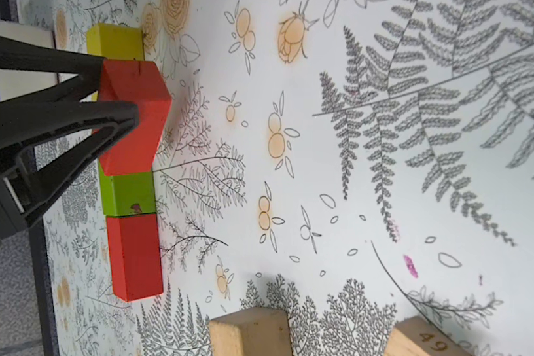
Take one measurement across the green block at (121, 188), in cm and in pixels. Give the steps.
Real span ~ 3.7 cm
Opposite edges: (100, 191), (153, 185)
Apparent span = sqrt((153 - 100)**2 + (191 - 185)**2) = 53 px
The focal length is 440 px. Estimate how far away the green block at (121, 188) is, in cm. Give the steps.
Distance = focal length * real span / apparent span = 440 * 3.7 / 53 = 30.7 cm
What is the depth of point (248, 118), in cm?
22.5
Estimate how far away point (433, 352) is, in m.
0.14
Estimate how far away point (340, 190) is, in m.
0.18
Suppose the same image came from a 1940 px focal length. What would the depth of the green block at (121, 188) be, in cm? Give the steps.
Distance = focal length * real span / apparent span = 1940 * 3.7 / 53 = 135.4 cm
